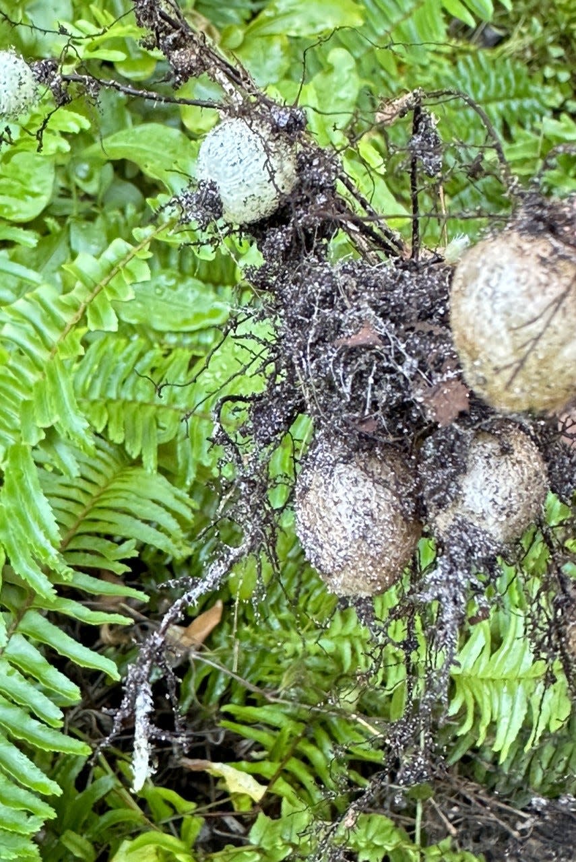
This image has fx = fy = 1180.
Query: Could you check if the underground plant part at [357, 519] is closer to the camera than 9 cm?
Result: no
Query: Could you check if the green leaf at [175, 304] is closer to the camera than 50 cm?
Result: yes
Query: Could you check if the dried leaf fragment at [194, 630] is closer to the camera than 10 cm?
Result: no
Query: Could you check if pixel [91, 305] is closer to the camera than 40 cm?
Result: yes
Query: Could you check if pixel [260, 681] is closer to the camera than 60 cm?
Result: yes
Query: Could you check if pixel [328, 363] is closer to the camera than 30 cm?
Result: yes
